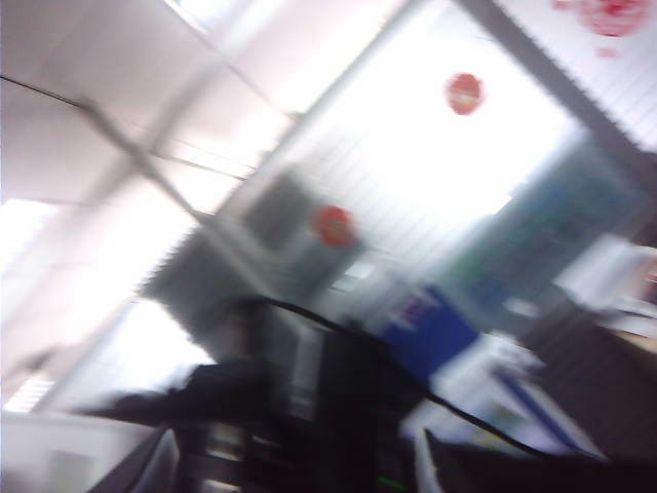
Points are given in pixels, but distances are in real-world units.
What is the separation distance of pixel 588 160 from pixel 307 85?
6.745 feet

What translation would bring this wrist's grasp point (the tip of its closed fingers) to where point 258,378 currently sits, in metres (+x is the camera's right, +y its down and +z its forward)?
(-0.031, 0.028, 0.140)

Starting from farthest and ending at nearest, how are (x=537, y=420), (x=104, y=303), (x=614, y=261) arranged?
(x=104, y=303)
(x=614, y=261)
(x=537, y=420)

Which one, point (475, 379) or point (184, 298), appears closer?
point (475, 379)

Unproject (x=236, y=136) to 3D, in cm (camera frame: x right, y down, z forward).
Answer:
(-66.6, -73.7, 308.0)

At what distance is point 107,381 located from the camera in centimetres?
207.0

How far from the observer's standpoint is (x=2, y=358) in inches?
114.59

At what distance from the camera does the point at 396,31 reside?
72.78 inches

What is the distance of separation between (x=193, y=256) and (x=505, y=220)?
1286mm

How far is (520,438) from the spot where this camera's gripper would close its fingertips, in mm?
711

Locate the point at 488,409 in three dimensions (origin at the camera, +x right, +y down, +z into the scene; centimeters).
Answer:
(22.8, 24.4, 70.8)

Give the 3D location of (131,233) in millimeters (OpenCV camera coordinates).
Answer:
(-1297, -89, 2954)

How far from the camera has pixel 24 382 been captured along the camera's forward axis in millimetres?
3237

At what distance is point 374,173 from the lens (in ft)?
6.147

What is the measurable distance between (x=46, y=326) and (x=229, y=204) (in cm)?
186.1

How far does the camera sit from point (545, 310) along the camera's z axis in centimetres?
176.1

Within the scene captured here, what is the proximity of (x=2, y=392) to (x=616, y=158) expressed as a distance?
381.1cm

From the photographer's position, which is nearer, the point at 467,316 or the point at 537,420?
the point at 537,420

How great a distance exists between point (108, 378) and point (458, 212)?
5.465 feet

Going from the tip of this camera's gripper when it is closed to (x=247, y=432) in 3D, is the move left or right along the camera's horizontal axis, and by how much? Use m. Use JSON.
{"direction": "left", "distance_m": 0.034}

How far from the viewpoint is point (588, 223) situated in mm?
1751

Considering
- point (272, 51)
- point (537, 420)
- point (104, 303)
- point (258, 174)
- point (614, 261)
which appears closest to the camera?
point (537, 420)

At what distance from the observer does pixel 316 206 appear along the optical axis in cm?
191.6

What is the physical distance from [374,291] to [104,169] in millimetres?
1497

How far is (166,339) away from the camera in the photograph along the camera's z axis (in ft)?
6.636

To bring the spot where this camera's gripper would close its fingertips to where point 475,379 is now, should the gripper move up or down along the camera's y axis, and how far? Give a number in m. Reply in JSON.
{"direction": "down", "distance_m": 0.162}

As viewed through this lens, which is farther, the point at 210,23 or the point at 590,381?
the point at 210,23
